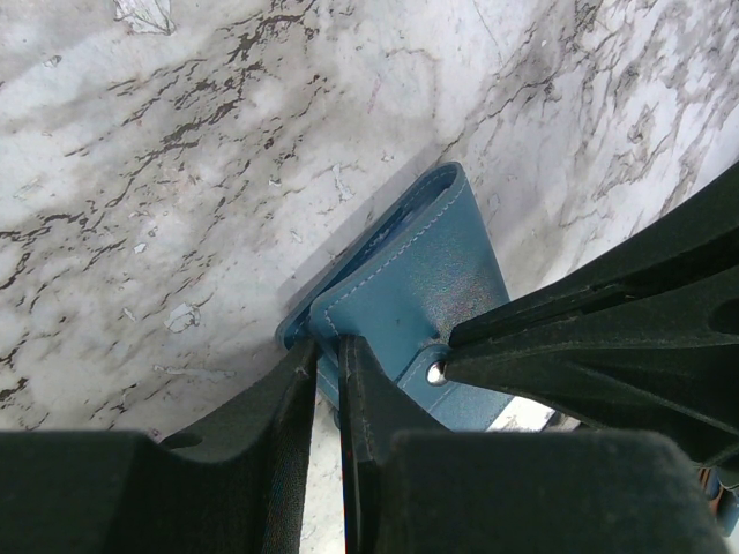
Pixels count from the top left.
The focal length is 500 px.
[INFO] distance camera to the spot at pixel (x=148, y=137): 10.7 cm.
[INFO] viewer distance to the spot at pixel (x=365, y=259): 15.6 cm.
[INFO] distance between the spot at pixel (x=148, y=137) and the spot at pixel (x=504, y=82): 13.1 cm.
[INFO] z offset the spot at pixel (x=485, y=191) from the spot at pixel (x=174, y=359): 7.0 cm.
[INFO] the spot at pixel (x=504, y=82) depth estimate: 18.5 cm.
[INFO] the spot at pixel (x=67, y=382) depth: 10.9 cm.
[INFO] true distance the spot at pixel (x=67, y=382) to the spot at pixel (x=485, y=191): 15.3 cm.
[INFO] 3D distance between the spot at pixel (x=174, y=359) and the spot at pixel (x=715, y=103): 38.4 cm.
